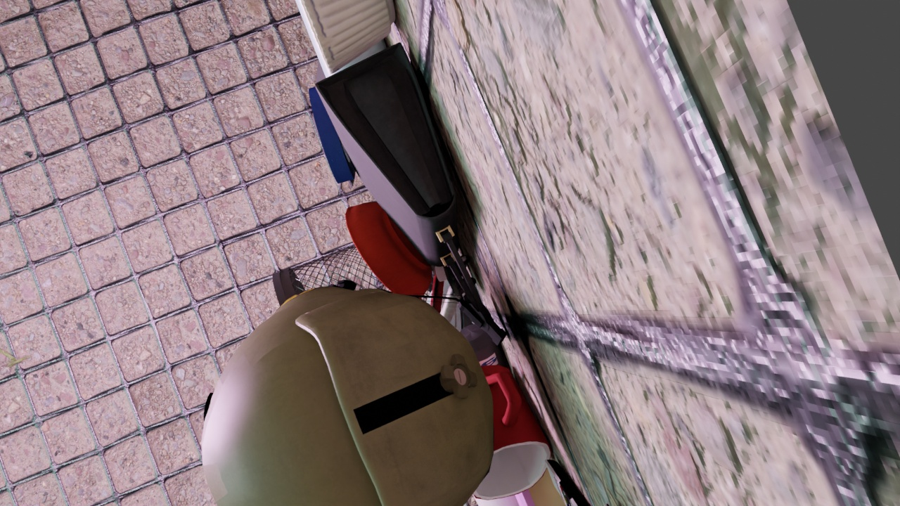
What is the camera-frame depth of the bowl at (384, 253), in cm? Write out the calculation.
Edge pixels: (351, 206), (423, 294)
Actual size across the view ~ 11.8 cm
Size in pixels = sqrt((423 - 351)**2 + (294 - 206)**2) = 114 px
Focal length ~ 650 px
Depth = focal length * actual size / size in pixels = 650 * 11.8 / 114 = 67.3 cm
